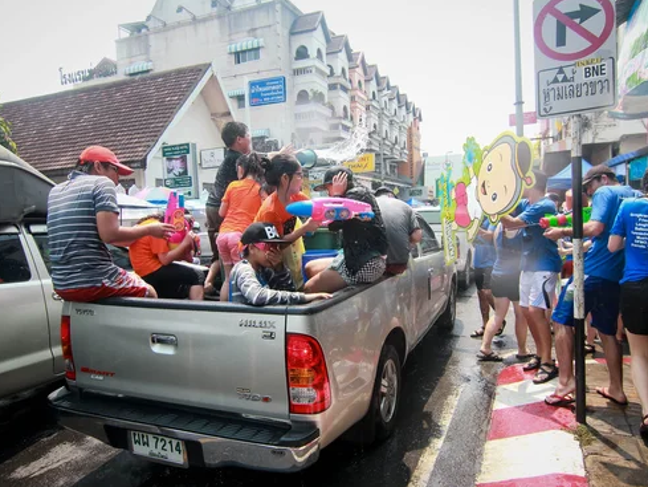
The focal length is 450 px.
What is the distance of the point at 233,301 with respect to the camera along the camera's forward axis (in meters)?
2.82

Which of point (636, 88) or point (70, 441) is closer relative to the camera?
point (70, 441)

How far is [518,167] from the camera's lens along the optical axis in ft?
12.6

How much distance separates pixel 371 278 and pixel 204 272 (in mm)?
2033

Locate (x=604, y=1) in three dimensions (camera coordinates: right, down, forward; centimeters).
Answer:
(199, -170, 317)

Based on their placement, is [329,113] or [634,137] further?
[329,113]

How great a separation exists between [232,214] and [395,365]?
75.9 inches

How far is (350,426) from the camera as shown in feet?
9.10

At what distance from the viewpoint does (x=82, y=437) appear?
3807 millimetres

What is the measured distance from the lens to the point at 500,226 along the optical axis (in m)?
4.98

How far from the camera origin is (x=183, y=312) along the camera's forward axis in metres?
2.57

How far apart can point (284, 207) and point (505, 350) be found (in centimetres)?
357

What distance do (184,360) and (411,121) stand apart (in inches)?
2509

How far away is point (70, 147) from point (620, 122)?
18141 mm

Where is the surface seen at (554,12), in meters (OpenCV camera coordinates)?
(1.69, -1.69, 3.29)

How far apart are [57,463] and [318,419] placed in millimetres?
2318

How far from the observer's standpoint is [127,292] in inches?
124

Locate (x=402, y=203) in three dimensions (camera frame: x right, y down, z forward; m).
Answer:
(0.69, -0.35, 3.97)

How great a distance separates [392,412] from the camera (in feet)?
11.3

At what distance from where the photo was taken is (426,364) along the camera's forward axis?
5.11 m

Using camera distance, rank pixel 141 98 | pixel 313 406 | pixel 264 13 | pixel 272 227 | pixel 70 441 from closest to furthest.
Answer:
1. pixel 313 406
2. pixel 272 227
3. pixel 70 441
4. pixel 141 98
5. pixel 264 13

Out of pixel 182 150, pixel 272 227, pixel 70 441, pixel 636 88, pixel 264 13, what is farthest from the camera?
pixel 264 13

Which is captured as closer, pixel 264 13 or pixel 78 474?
pixel 78 474
